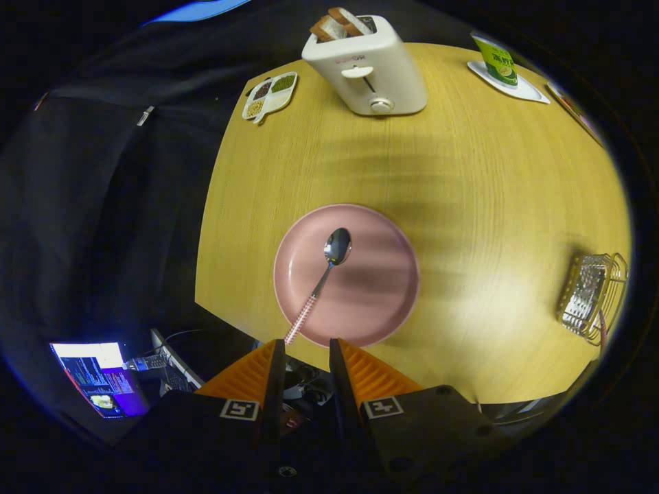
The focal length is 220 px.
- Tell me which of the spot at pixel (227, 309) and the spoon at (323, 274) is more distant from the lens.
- the spot at pixel (227, 309)
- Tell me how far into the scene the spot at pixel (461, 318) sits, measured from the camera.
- ~231mm
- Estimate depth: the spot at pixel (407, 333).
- ~263mm
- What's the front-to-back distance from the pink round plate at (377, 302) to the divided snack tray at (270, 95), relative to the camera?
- ~147mm
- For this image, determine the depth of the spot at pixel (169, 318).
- ~797mm
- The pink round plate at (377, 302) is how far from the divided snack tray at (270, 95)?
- ~578mm
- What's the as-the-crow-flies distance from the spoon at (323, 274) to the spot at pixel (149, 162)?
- ~859mm
